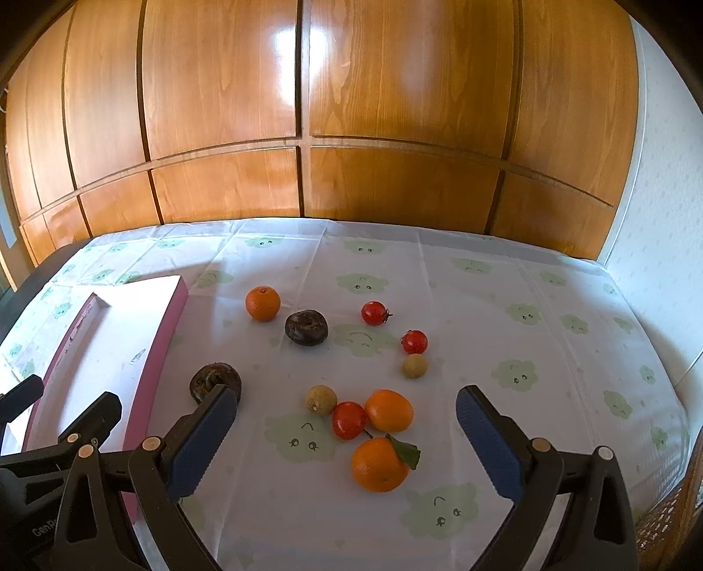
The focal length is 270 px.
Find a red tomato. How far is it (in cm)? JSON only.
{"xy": [347, 415], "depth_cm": 19.6}
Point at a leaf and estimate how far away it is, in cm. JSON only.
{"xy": [408, 453], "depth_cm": 15.7}
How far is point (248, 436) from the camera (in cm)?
19.4
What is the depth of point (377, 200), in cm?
48.7
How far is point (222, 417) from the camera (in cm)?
9.0
